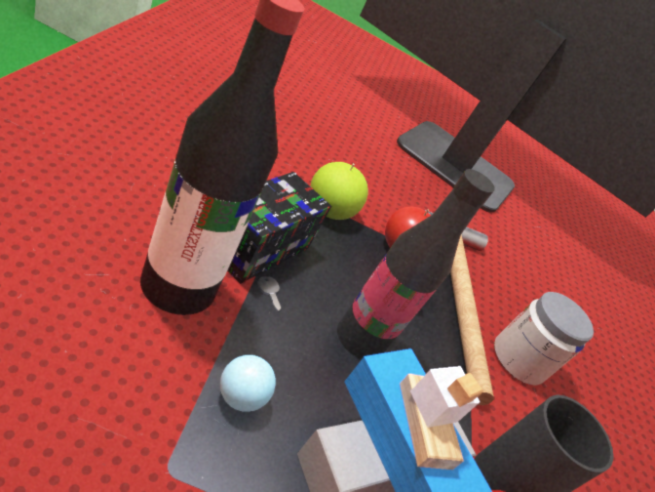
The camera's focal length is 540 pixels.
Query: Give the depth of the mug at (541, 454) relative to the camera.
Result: Roughly 46.2 centimetres from the viewpoint.
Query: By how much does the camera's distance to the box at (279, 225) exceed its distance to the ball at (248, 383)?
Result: Around 11.0 centimetres deeper.
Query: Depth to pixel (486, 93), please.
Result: Roughly 90.8 centimetres.
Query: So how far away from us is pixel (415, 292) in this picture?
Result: Close to 51.1 centimetres.
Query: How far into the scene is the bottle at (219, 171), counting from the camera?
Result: It's roughly 41.3 centimetres from the lens.
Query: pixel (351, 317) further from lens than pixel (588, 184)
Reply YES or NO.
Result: NO
